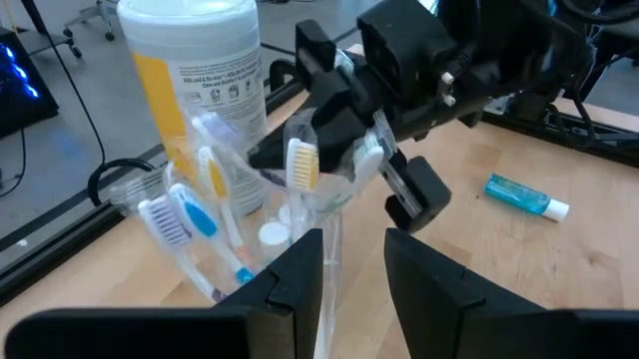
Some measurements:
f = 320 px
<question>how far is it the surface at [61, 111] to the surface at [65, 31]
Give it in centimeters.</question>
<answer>approx. 117.3 centimeters</answer>
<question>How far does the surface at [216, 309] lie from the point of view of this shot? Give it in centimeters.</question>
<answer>approx. 3.7 centimeters</answer>
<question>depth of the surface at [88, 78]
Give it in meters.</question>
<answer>approx. 2.324 meters</answer>
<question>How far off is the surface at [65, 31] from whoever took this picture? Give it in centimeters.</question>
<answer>approx. 268.3 centimeters</answer>
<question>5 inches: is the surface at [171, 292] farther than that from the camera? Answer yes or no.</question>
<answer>yes</answer>
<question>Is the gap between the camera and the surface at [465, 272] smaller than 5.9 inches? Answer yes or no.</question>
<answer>yes</answer>
